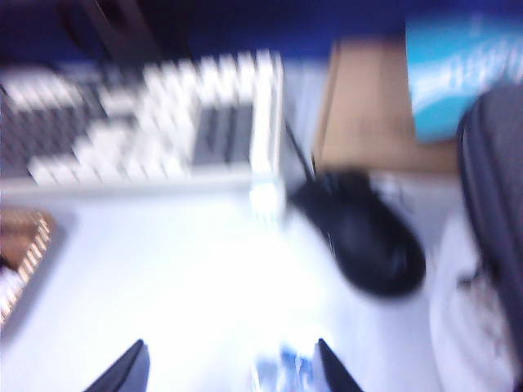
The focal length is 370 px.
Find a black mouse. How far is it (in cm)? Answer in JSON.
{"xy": [364, 236], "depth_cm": 26.6}
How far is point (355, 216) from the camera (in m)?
0.273
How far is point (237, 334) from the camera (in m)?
0.276
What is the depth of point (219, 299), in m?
0.294
